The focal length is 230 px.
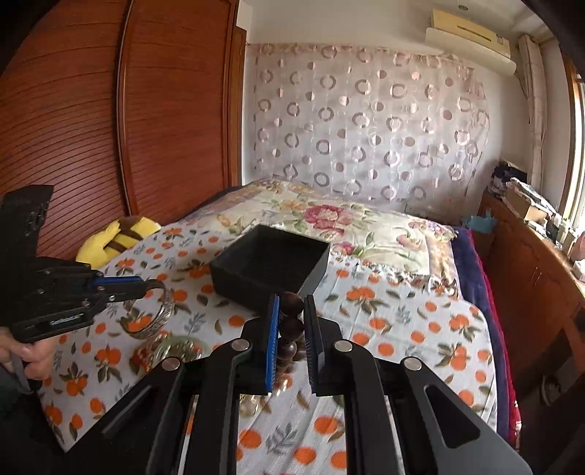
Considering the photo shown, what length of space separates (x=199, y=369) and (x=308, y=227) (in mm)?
1034

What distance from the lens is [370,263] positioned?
0.85 metres

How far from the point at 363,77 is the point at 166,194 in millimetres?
1823

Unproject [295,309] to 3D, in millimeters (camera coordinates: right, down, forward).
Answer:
(3, 35, 120)

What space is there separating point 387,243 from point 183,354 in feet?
3.17

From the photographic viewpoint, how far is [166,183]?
3.141ft

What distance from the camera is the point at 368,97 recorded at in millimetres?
1561

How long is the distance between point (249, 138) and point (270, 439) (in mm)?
2465

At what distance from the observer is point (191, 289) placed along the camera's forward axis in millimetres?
314

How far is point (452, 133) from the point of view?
1383 mm

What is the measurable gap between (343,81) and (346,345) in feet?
7.10

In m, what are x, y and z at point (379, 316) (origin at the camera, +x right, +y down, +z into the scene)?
(0.122, 0.097, 0.283)

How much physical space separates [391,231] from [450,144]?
1.23 metres

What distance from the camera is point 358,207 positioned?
1304 mm

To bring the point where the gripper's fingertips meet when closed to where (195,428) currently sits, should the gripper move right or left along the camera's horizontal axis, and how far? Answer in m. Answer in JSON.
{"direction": "left", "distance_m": 0.026}

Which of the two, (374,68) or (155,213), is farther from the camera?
(374,68)

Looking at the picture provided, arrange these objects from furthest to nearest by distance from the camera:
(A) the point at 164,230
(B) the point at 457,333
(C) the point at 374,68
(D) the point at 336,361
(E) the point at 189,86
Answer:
(C) the point at 374,68, (E) the point at 189,86, (A) the point at 164,230, (B) the point at 457,333, (D) the point at 336,361

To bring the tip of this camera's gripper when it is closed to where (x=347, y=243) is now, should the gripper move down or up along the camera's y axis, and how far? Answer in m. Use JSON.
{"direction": "up", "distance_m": 0.052}

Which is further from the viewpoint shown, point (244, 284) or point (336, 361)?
point (244, 284)

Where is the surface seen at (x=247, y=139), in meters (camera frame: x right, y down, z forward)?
(-0.467, -1.153, 2.190)

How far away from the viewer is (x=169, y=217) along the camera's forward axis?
103.8 cm

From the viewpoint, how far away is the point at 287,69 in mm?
1672

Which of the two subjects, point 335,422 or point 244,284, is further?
point 244,284

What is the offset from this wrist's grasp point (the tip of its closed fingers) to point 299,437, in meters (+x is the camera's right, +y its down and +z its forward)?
(0.007, 0.140, 0.023)

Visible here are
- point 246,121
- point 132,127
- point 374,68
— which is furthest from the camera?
point 246,121

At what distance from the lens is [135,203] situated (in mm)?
807

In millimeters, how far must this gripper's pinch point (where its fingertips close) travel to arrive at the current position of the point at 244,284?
147
